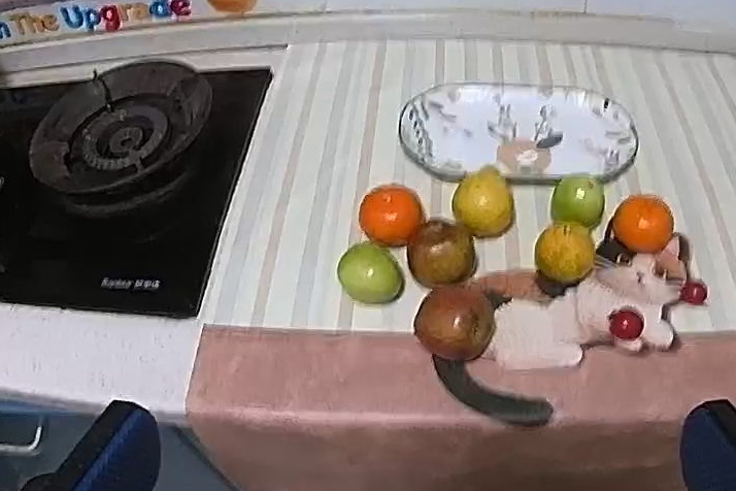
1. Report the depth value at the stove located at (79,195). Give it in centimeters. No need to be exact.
~68 centimeters
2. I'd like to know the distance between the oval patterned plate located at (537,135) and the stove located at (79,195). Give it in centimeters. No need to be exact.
~55 centimeters
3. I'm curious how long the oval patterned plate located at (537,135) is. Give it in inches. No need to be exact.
~11 inches
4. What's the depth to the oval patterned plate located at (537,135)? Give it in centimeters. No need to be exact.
~74 centimeters
